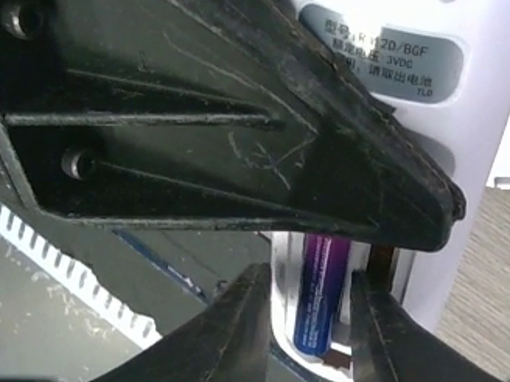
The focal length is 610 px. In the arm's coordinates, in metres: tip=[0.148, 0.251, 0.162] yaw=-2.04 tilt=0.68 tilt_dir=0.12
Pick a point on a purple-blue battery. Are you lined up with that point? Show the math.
Purple-blue battery: at (325, 253)
Going straight down, the gripper lands at: (308, 279)
Error right in the image ~ 0.010 m
Error up in the image ~ 0.013 m
Image right, in the arm's axes = (cos(yaw), sin(yaw)) = (cos(-2.04), sin(-2.04)) = (-0.452, -0.892)
Image up, in the arm's axes = (-sin(yaw), cos(yaw)) = (0.892, -0.452)
Move = error right * image right + error up * image up = 0.010 * (-0.452, -0.892) + 0.013 * (0.892, -0.452) = (0.007, -0.015) m
Goal = tip + move = (0.148, 0.251) + (0.007, -0.015) = (0.155, 0.236) m
Length of the move = sqrt(0.007**2 + (-0.015)**2) = 0.017 m
Lined up (within 0.02 m)? 0.017 < 0.02, so yes
